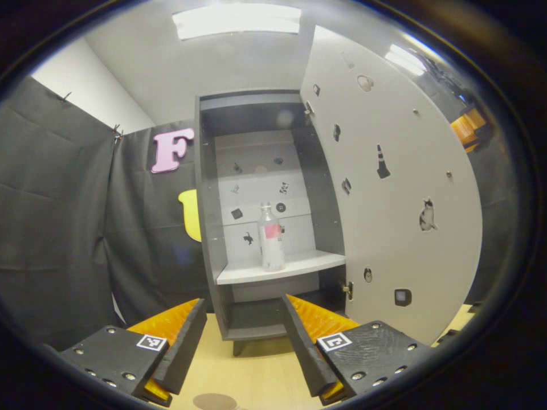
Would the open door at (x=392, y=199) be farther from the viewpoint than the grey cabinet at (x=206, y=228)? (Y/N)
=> N
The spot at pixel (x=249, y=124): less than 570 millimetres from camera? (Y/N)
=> N
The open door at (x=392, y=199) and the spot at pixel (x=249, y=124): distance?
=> 678 millimetres
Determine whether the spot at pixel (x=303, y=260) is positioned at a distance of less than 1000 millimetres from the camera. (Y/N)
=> Y
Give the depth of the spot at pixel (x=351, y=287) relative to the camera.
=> 410 millimetres
